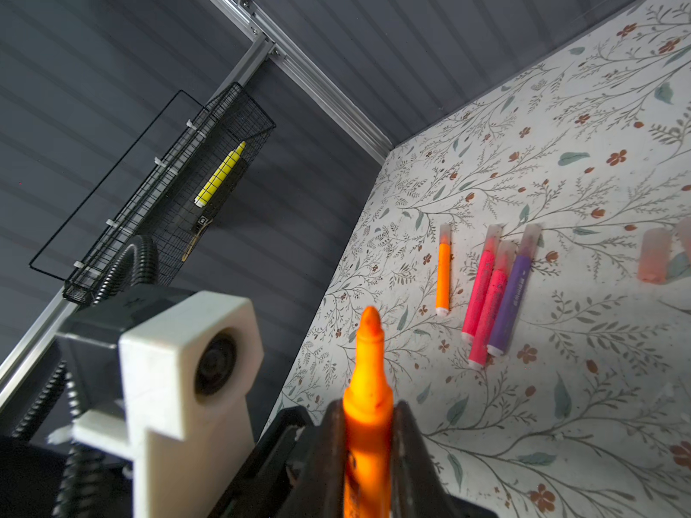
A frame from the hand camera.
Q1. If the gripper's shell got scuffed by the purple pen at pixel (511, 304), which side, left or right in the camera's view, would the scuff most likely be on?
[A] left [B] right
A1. [B]

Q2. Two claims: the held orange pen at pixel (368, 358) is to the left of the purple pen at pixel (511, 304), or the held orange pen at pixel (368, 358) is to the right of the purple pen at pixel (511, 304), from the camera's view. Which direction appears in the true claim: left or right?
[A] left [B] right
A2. [A]

